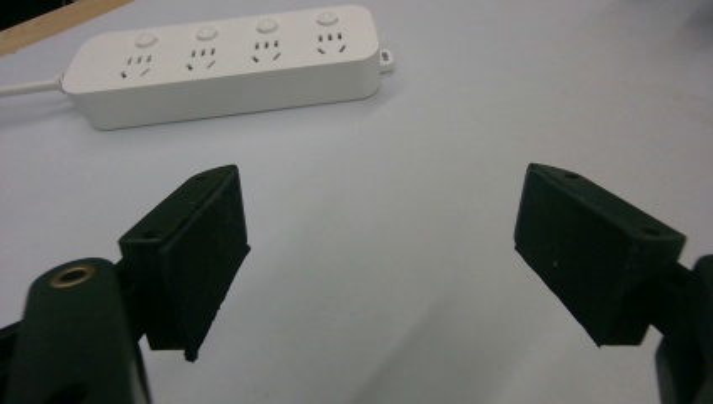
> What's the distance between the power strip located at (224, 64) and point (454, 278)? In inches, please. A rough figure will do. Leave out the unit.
7
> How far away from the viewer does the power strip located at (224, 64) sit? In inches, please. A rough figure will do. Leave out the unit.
9
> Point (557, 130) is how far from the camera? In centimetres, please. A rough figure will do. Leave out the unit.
23
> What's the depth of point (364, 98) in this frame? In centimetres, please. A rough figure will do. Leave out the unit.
25
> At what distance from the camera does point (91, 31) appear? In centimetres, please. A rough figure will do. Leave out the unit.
32
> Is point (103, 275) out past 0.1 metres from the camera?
nope
